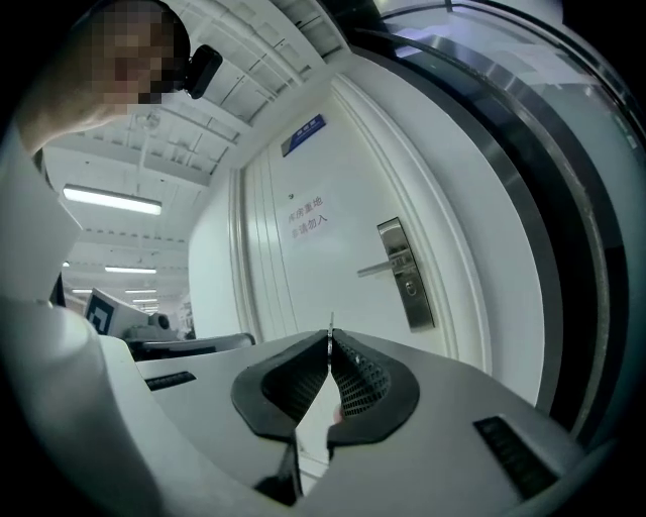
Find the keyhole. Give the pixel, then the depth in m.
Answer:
[411,287], 0.385 m

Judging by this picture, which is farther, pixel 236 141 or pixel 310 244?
pixel 236 141

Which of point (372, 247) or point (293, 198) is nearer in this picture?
point (372, 247)

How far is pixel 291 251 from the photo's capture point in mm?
634

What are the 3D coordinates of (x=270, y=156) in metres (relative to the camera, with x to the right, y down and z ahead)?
(-0.344, -0.619, 0.807)

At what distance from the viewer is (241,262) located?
780 mm

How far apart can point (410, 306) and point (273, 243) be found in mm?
613

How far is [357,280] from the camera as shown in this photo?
478mm

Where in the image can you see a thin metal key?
(330, 329)

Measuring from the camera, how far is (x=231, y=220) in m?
0.842

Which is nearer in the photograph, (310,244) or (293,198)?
(310,244)

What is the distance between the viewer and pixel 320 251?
559 mm

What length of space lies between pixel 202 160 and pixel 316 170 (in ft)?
5.028

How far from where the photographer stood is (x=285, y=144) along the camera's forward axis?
2.424 ft

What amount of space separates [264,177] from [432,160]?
0.825 meters

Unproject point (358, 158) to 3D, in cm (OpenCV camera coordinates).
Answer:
(12.3, -37.1, 50.9)

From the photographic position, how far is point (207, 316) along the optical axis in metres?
1.023

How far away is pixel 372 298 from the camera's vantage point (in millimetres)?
447

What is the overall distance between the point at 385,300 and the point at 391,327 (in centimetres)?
8.4
